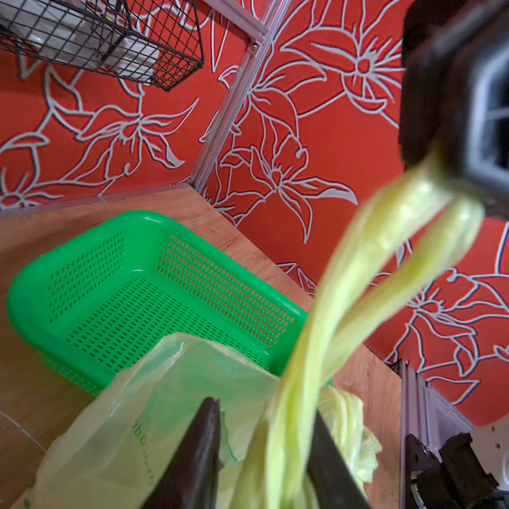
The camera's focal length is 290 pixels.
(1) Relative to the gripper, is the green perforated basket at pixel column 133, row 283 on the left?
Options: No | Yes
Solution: Yes
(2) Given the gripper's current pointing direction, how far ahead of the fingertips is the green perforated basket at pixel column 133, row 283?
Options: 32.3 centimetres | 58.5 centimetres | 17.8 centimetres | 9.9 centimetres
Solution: 32.3 centimetres
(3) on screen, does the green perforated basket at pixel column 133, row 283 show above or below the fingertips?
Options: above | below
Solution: above
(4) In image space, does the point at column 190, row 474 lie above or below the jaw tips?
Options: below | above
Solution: below
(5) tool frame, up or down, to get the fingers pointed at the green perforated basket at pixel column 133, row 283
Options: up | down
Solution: down
